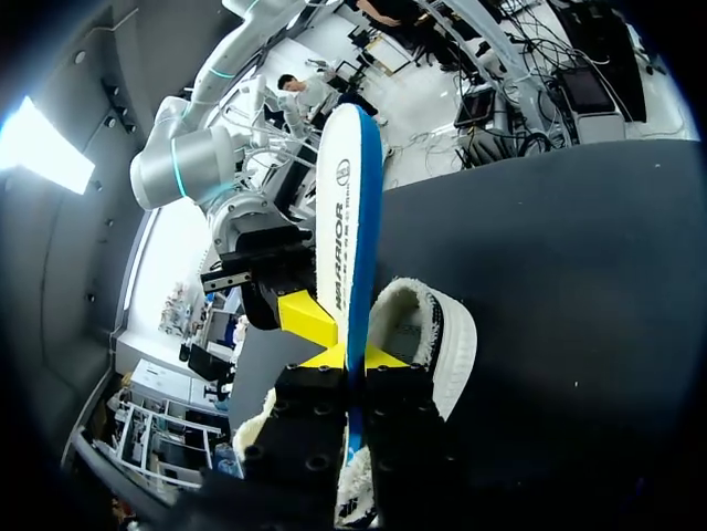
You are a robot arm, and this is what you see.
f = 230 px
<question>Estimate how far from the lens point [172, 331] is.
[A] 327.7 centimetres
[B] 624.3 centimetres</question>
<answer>[A] 327.7 centimetres</answer>
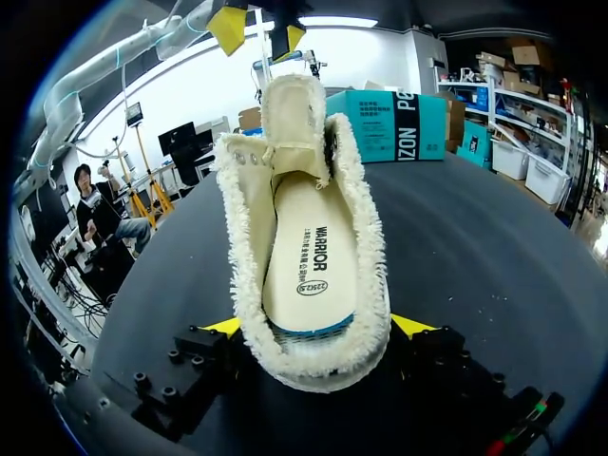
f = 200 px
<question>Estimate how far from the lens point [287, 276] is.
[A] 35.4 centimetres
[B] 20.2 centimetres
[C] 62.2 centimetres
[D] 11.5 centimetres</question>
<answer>[D] 11.5 centimetres</answer>
